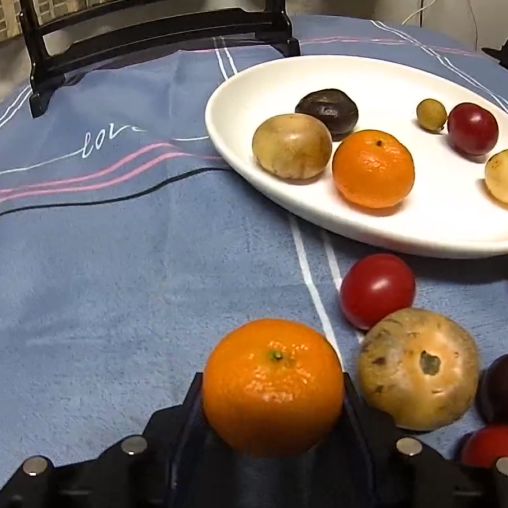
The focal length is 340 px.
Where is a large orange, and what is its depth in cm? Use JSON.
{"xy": [272, 385], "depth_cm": 9.0}
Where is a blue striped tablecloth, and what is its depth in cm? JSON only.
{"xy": [46, 302], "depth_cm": 14.7}
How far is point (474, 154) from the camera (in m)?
0.208
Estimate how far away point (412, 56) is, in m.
0.366
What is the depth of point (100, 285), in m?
0.153
